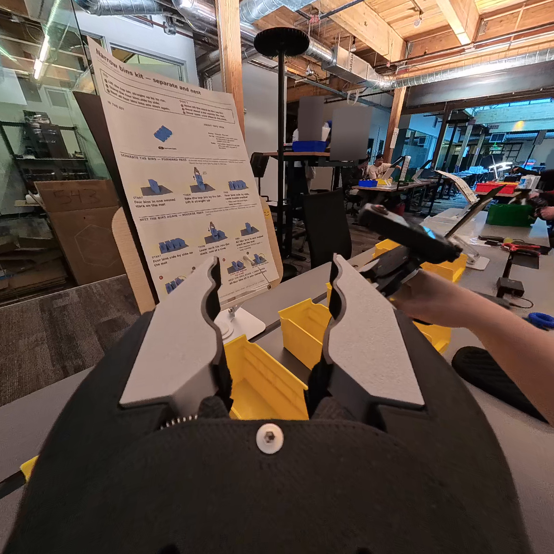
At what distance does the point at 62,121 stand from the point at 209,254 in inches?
226.86

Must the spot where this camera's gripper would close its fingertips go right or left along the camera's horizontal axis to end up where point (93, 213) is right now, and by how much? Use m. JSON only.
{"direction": "left", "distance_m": 1.710}

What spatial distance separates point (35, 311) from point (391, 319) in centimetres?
272.2

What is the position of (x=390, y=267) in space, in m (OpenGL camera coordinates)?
(0.154, 0.012, -0.316)

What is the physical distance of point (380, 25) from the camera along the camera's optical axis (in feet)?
13.574

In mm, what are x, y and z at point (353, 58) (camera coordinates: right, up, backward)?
(1407, 4031, -4286)

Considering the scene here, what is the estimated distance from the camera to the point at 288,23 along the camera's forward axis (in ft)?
12.653

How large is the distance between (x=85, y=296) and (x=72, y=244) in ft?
1.628

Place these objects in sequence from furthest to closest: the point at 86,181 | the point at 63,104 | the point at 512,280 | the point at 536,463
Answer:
the point at 63,104
the point at 86,181
the point at 512,280
the point at 536,463

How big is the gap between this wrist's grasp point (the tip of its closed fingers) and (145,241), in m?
0.332

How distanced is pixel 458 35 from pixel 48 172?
24.522ft

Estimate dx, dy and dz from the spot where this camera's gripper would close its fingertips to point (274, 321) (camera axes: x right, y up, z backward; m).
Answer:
(-0.007, -0.141, -0.509)

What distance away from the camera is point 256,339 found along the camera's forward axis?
596mm

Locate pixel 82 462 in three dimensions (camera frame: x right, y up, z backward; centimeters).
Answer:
(-4.2, -4.0, -5.0)

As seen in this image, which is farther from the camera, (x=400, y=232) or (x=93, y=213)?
(x=93, y=213)

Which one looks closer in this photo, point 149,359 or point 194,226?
point 149,359

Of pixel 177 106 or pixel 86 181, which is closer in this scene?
pixel 177 106

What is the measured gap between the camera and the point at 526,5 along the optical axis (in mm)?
3730

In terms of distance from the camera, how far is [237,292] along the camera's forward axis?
0.511m

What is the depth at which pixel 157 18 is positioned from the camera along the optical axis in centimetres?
294.5

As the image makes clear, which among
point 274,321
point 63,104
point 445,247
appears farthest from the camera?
point 63,104

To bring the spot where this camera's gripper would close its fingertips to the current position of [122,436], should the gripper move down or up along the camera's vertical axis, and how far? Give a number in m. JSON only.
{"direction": "down", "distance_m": 0.052}

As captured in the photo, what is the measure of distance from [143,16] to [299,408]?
4514 mm

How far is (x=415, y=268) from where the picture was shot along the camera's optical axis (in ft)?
0.969

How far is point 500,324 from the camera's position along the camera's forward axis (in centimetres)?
26.6

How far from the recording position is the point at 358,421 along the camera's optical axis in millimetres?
67

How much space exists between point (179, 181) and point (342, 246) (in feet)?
3.735
